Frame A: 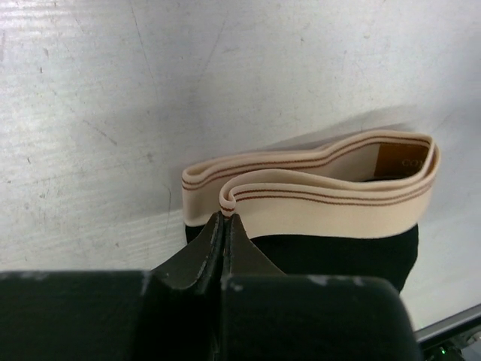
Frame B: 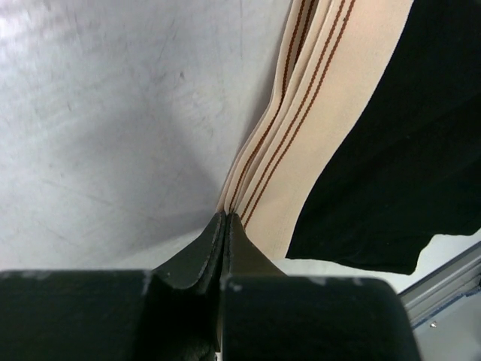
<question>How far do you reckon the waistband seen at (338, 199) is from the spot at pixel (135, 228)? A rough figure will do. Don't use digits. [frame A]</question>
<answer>ten centimetres</answer>
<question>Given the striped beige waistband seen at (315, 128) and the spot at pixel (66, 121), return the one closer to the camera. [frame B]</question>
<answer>the spot at pixel (66, 121)</answer>
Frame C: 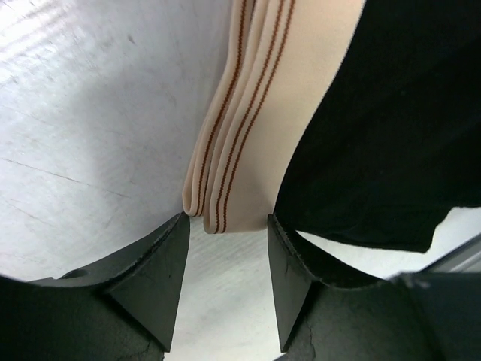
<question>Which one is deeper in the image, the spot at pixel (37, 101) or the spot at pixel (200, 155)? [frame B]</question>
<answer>the spot at pixel (200, 155)</answer>
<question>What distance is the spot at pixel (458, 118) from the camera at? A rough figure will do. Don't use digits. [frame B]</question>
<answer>seventeen centimetres</answer>
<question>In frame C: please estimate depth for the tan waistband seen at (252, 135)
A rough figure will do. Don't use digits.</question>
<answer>thirteen centimetres</answer>
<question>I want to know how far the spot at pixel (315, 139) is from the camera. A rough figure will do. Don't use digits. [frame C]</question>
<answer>fifteen centimetres</answer>
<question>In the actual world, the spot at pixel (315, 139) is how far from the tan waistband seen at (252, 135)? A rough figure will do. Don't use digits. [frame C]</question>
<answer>four centimetres</answer>
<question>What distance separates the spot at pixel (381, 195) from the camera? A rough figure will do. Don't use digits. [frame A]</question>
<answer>fourteen centimetres</answer>
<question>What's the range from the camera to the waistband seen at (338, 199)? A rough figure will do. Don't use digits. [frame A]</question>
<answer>fourteen centimetres</answer>
